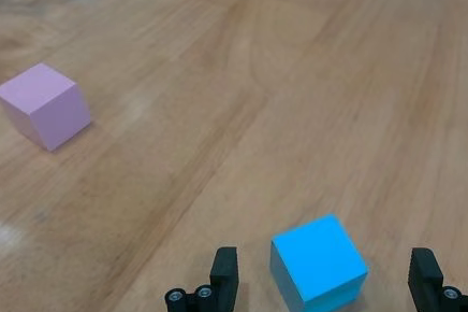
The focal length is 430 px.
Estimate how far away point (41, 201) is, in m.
0.215
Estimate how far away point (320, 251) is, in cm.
17.4
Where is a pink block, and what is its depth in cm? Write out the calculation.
Position in the image: (44, 102)
Endpoints: (22, 73), (70, 138)
Apparent size = sqrt((70 - 22)^2 + (138 - 73)^2) = 81 px
Actual size ≈ 4.2 cm
Distance from the camera = focal length * actual size / apparent size = 430 * 4.2 / 81 = 22.3 cm
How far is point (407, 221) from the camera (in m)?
0.222
